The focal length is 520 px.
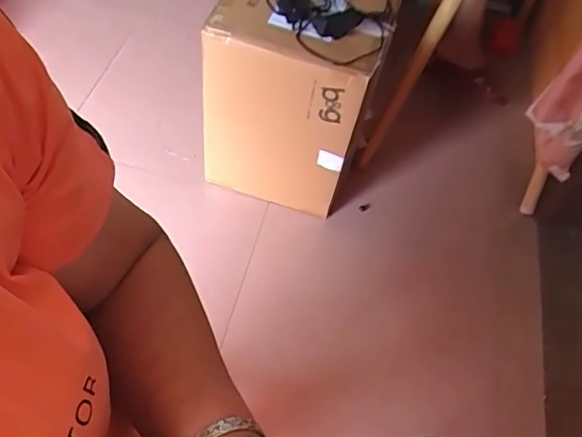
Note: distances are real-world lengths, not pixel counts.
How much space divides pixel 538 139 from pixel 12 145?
1.26m

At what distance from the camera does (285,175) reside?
4.083ft

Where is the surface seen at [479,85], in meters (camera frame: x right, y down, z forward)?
(0.535, -0.375, 1.538)

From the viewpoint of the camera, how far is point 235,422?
25.5cm

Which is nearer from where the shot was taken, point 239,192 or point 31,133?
point 31,133

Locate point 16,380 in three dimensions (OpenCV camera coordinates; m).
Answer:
(-0.115, 0.068, 0.204)

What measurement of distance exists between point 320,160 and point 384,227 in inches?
13.06

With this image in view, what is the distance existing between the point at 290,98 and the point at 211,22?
0.20 meters

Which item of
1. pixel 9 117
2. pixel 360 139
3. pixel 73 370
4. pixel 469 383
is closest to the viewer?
pixel 9 117

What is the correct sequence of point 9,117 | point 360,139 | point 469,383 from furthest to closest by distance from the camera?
point 360,139 > point 469,383 > point 9,117

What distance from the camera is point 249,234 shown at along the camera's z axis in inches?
52.48

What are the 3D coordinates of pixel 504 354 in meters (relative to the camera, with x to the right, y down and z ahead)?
(0.441, 0.282, 1.084)

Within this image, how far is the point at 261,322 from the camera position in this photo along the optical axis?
4.553 feet

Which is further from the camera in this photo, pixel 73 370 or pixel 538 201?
pixel 538 201

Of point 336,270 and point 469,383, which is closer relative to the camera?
point 469,383

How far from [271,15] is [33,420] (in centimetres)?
83.1

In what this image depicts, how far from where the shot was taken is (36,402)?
21.2 centimetres

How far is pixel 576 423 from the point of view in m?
1.12

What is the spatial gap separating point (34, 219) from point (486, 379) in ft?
3.45

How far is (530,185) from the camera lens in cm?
136.5

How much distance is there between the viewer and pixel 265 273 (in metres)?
1.36

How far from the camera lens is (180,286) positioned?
34.6cm
